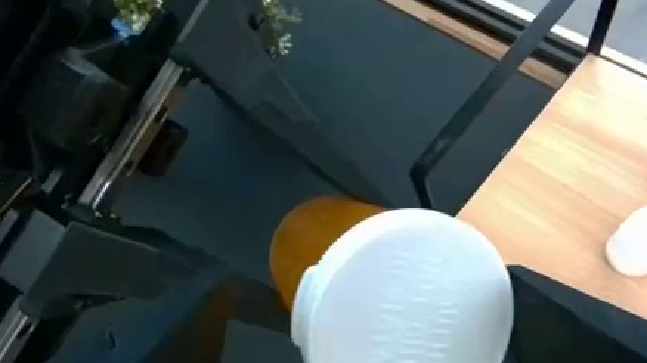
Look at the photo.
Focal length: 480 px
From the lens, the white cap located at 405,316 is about 88 millimeters away.
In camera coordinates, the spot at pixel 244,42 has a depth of 135 millimeters.
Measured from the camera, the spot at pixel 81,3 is 128 millimeters away.
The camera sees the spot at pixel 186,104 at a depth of 556 millimeters.
